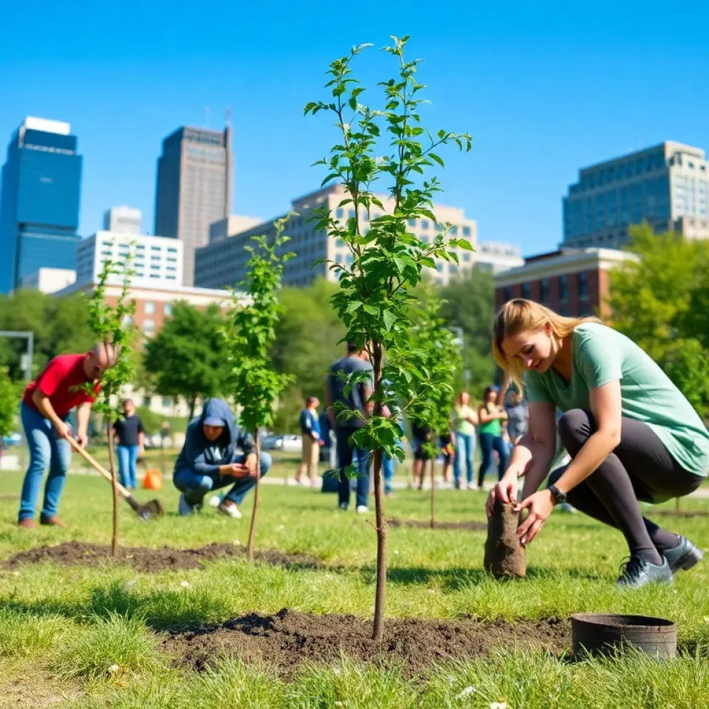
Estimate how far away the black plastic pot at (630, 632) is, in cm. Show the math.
Edge pixels: (571, 634), (677, 636)
True size ≈ 37.2 cm
Size in pixels = √((677 - 571)² + (636 - 634)²) = 106 px
Focal length ≈ 850 px
Depth = focal length · true size / size in pixels = 850 · 37.2 / 106 = 298.3 cm
